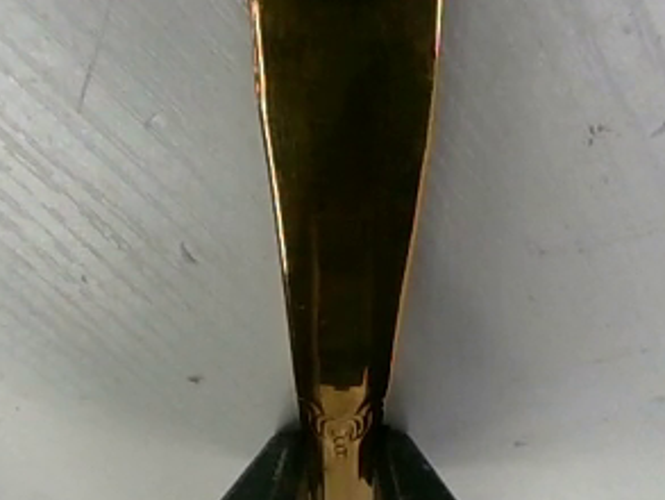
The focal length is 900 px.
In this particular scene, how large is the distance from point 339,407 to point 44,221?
0.153 feet

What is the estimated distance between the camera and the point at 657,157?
0.331 ft

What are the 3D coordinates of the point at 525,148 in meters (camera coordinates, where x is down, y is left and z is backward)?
(-0.011, -0.021, -0.100)

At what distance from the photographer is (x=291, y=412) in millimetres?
135

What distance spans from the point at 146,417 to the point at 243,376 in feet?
0.063

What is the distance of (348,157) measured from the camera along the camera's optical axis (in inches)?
3.72

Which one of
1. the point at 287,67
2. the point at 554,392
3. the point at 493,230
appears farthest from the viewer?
the point at 554,392

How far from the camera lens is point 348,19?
0.085m

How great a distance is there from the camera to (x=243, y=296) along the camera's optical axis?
0.386ft

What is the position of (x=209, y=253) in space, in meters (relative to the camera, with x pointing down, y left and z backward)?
(0.001, 0.015, -0.112)

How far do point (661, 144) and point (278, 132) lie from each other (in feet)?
0.139

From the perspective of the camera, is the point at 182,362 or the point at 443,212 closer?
the point at 443,212

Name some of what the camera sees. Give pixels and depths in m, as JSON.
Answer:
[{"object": "gold utensil", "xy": [346, 126], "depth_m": 0.092}]

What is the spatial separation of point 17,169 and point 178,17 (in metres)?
0.028

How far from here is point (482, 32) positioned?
0.091 meters

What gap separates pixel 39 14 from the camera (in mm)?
90

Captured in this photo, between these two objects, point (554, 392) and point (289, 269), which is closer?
point (289, 269)

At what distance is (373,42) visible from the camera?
86 millimetres
